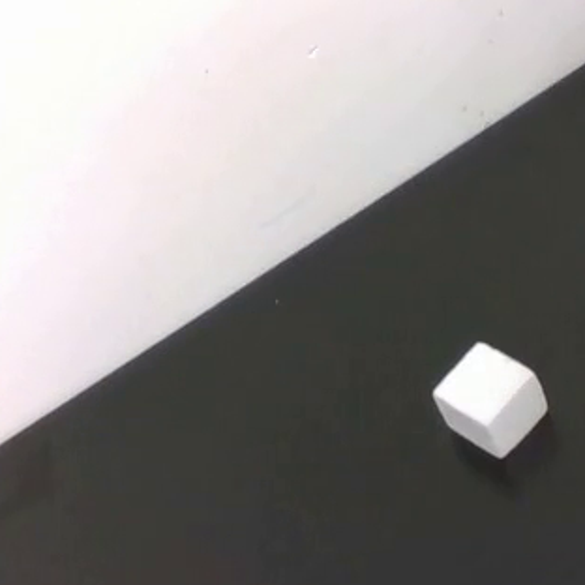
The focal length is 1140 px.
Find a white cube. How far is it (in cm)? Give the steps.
Position in the image: (490, 400)
Endpoints: (456, 368), (526, 432)
Span in pixels = √((526 - 456)² + (432 - 368)²) = 95 px
Actual span ≈ 4.2 cm
Distance from the camera = focal length · actual span / span in pixels = 1140 · 4.2 / 95 = 50.4 cm
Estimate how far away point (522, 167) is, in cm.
63.8
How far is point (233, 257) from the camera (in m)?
0.632
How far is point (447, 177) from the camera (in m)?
0.653
